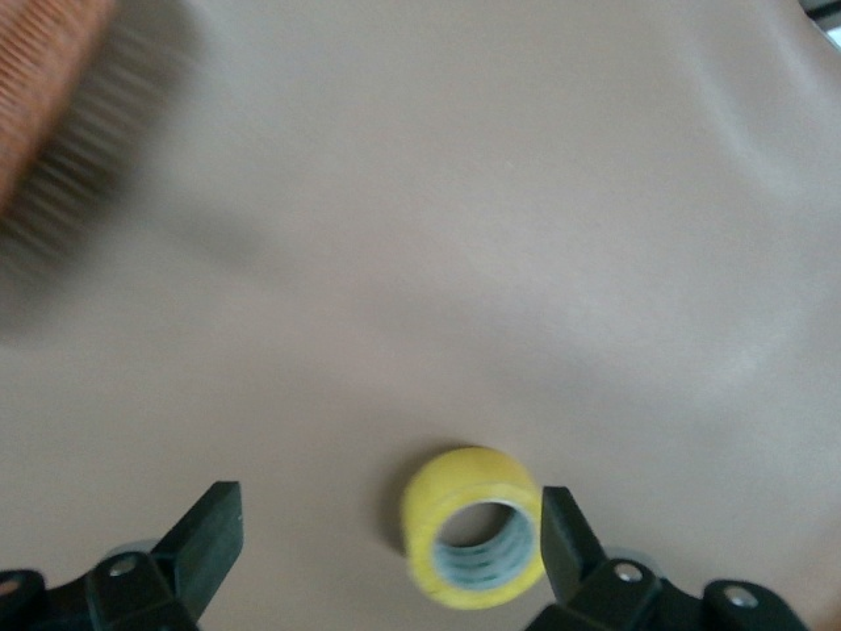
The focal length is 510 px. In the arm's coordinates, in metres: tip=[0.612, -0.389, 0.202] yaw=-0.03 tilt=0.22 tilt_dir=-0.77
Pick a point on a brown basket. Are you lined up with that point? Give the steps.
Brown basket: at (47, 36)
Going straight down, the gripper lands at: (362, 342)
Error right in the picture ≈ -0.141 m
Error up in the picture ≈ 0.176 m
Picture right, in the arm's axes = (cos(yaw), sin(yaw)) = (cos(-0.03), sin(-0.03)) = (1.000, -0.030)
Picture up, in the arm's axes = (-sin(yaw), cos(yaw)) = (0.030, 1.000)
Move = error right * picture right + error up * picture up = -0.141 * (1.000, -0.030) + 0.176 * (0.030, 1.000) = (-0.136, 0.180) m
New position = tip + move = (0.612, -0.389) + (-0.136, 0.180) = (0.476, -0.209) m
Length of the move = sqrt((-0.136)^2 + 0.180^2) = 0.226 m
Lined up (within 0.02 m)? 0.226 >= 0.02, so no
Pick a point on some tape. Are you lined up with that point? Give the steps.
Tape: at (475, 577)
Going straight down, the gripper lands at: (362, 342)
Error right in the picture ≈ 0.074 m
Error up in the picture ≈ -0.179 m
Picture right, in the arm's axes = (cos(yaw), sin(yaw)) = (cos(-0.03), sin(-0.03)) = (1.000, -0.030)
Picture up, in the arm's axes = (-sin(yaw), cos(yaw)) = (0.030, 1.000)
Move = error right * picture right + error up * picture up = 0.074 * (1.000, -0.030) + (-0.179) * (0.030, 1.000) = (0.069, -0.181) m
New position = tip + move = (0.612, -0.389) + (0.069, -0.181) = (0.681, -0.570) m
Length of the move = sqrt(0.069^2 + (-0.181)^2) = 0.194 m
Lined up (within 0.02 m)? 0.194 >= 0.02, so no
